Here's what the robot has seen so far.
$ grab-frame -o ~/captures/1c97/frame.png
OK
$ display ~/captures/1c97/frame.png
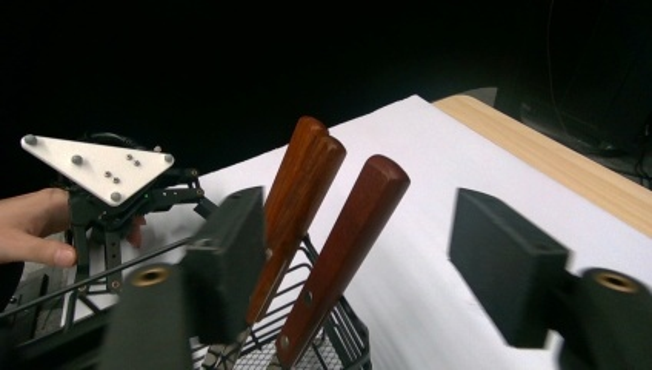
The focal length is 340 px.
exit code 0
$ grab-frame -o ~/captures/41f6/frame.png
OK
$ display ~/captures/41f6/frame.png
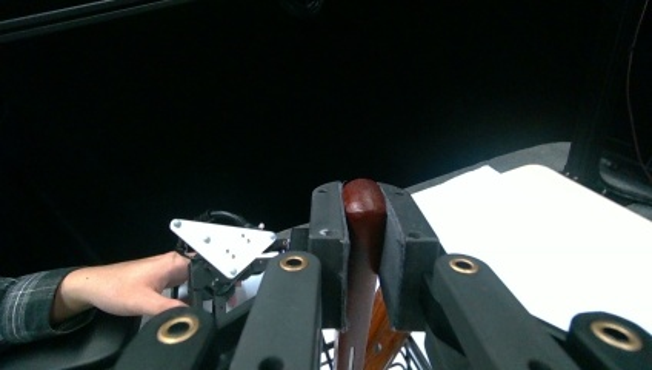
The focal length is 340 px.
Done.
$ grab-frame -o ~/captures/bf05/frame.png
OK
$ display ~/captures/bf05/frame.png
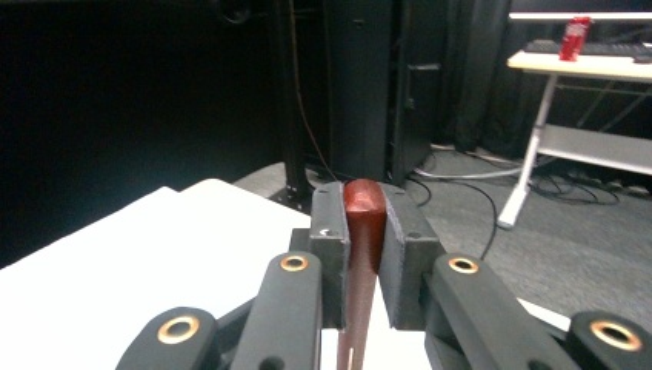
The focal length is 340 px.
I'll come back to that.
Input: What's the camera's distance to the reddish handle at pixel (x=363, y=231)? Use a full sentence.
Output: The camera is separated from the reddish handle at pixel (x=363, y=231) by 9.0 centimeters.
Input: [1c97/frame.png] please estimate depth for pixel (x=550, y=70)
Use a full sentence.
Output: In camera coordinates, pixel (x=550, y=70) has a depth of 128.5 centimeters.
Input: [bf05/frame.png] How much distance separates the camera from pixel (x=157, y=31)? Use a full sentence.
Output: Seen from the camera, pixel (x=157, y=31) lies at a depth of 106.3 centimeters.
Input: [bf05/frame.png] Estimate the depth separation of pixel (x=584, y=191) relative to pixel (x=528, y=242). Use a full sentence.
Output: Pixel (x=584, y=191) sits deeper in the scene than pixel (x=528, y=242), by 31.8 centimeters.
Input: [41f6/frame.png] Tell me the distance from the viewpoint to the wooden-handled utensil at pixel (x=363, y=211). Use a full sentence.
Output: Relative to the camera, the wooden-handled utensil at pixel (x=363, y=211) sits at a depth of 8.9 centimeters.
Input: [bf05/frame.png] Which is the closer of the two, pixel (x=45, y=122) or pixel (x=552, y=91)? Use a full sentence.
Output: Between pixel (x=45, y=122) and pixel (x=552, y=91), the one closer to the camera is pixel (x=45, y=122).
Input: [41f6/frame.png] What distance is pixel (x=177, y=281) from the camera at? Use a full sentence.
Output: The distance between the camera and pixel (x=177, y=281) comes out to 34.9 centimeters.
